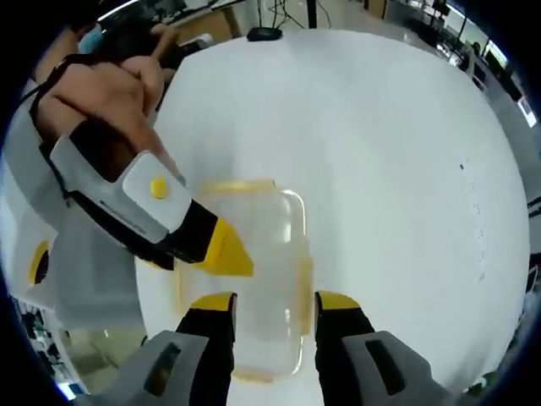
<question>So how far away from us is the spot at (282, 294) in this picture in meters? No need to be exact. Tell me briefly.</question>
<answer>0.18 metres or so.</answer>
<question>Could you work out the distance between the spot at (204, 282) and the container located at (257, 254) in meters? No need to be exact. Tell me briefly.</question>
<answer>Approximately 0.08 metres.</answer>
<question>How far is the spot at (204, 282) from me, looking through this camera in meters? No need to be exact. Tell me briefly.</question>
<answer>0.20 metres, roughly.</answer>
<question>Check whether the distance from the camera to the container located at (257, 254) is below 0.1 metres.</question>
<answer>no</answer>
<question>How far is the spot at (297, 242) from the spot at (173, 264) in meters? No need to be exact. Tell me briefly.</question>
<answer>Around 0.13 metres, point to point.</answer>
<question>For my depth test, please say which of the spot at (173, 264) and the spot at (384, 299) is the farther object. Answer in a sentence.</question>
<answer>The spot at (384, 299) is more distant.</answer>
<question>Is the distance from the camera to the spot at (356, 95) smaller than the distance from the camera to the spot at (297, 242)?</question>
<answer>no</answer>
<question>What's the z-distance of the spot at (360, 303) from the camera in meters? No need to be exact. Tell me briefly.</question>
<answer>0.17 metres, roughly.</answer>
